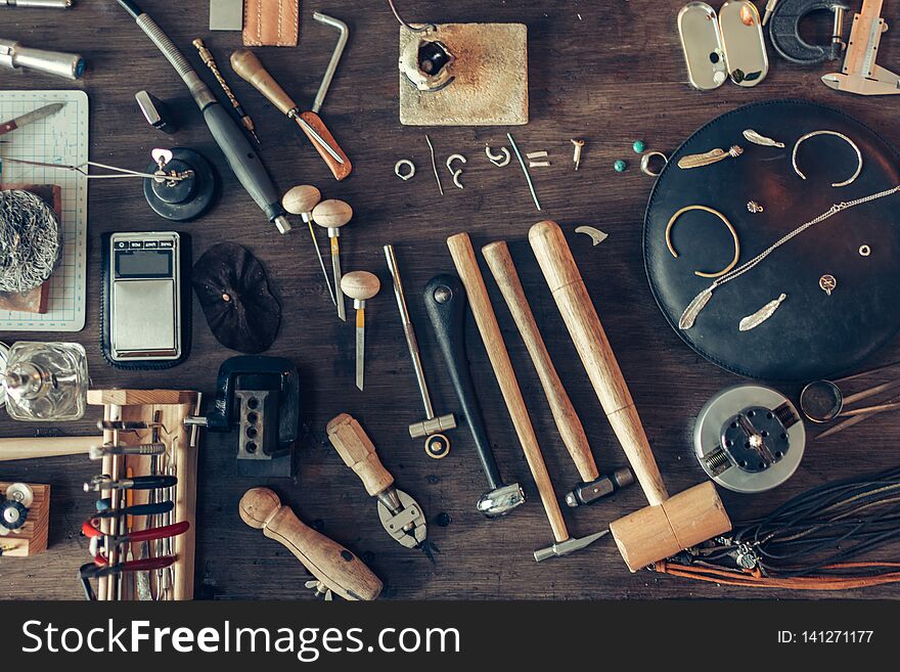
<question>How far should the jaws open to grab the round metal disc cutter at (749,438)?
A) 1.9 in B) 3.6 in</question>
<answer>B) 3.6 in</answer>
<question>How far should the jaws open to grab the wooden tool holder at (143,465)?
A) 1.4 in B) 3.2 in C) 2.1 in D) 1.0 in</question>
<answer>B) 3.2 in</answer>
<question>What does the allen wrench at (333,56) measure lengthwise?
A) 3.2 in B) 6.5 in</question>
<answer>A) 3.2 in</answer>
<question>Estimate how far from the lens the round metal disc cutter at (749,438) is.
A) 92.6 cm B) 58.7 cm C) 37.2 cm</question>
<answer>A) 92.6 cm</answer>
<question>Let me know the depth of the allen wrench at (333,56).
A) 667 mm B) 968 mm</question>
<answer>B) 968 mm</answer>
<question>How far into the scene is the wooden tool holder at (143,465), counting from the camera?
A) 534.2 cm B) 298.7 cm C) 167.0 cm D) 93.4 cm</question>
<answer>D) 93.4 cm</answer>
